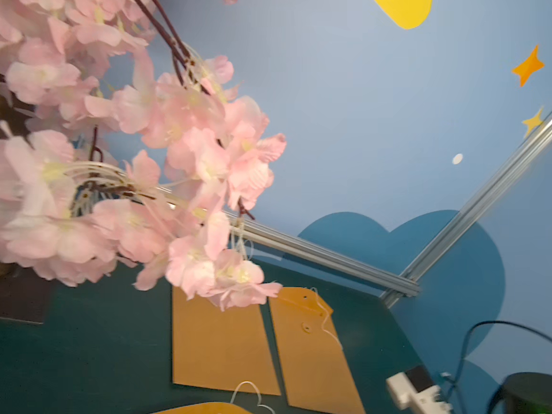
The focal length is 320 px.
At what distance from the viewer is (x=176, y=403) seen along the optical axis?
35.7cm

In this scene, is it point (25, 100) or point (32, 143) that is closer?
point (32, 143)

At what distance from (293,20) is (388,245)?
0.560 metres

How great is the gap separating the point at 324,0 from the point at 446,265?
670 millimetres

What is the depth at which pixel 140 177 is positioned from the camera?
190 millimetres

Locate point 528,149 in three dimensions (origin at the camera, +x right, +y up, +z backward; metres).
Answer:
(0.595, 0.120, -0.775)

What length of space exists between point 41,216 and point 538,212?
91.3cm

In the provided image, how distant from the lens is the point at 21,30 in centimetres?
22.1

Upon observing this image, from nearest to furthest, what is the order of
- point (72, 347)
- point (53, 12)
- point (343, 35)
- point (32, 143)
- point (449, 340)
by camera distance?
1. point (32, 143)
2. point (53, 12)
3. point (72, 347)
4. point (343, 35)
5. point (449, 340)

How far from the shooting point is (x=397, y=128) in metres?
0.678

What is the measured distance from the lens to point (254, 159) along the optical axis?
7.62 inches

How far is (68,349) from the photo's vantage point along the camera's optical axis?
0.342m

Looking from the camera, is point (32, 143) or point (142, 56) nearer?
point (32, 143)

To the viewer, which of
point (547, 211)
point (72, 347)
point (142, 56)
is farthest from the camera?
point (547, 211)

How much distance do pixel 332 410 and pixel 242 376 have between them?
0.163 meters

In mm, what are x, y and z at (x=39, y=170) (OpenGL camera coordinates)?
(-107, 14, -151)

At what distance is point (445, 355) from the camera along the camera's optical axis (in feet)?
2.527

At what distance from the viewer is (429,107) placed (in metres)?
0.671

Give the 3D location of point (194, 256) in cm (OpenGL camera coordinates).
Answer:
(-4.2, -2.5, -16.2)

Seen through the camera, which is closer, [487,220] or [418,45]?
[418,45]

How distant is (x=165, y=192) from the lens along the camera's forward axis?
0.609 feet

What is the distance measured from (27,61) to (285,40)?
1.274 ft

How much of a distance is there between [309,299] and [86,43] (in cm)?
55.4
